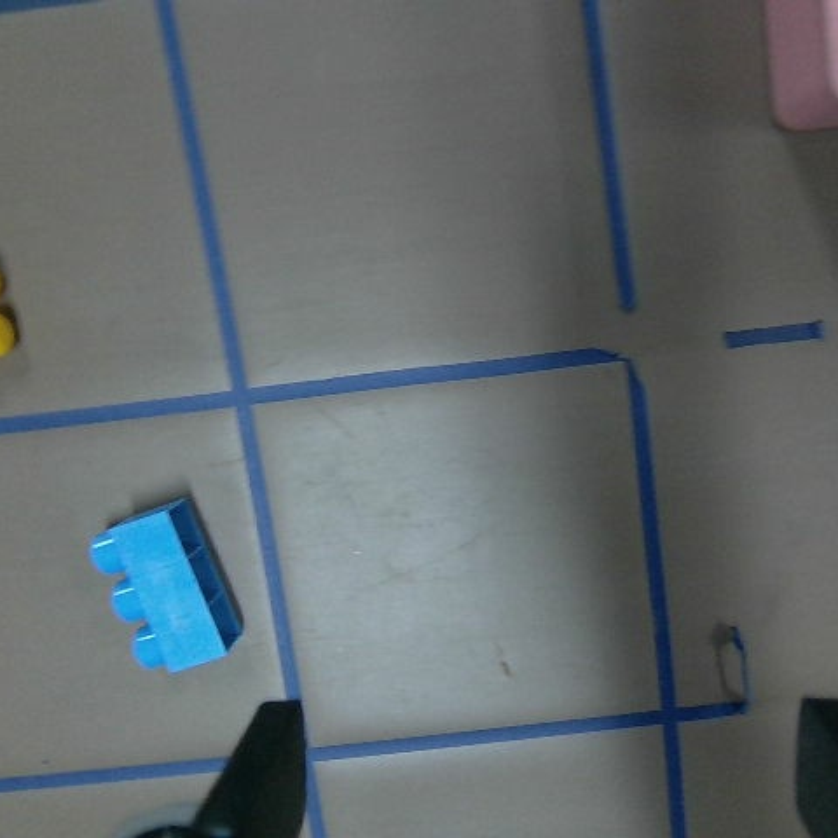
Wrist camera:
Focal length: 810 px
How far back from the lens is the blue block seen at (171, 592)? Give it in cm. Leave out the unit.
48.0
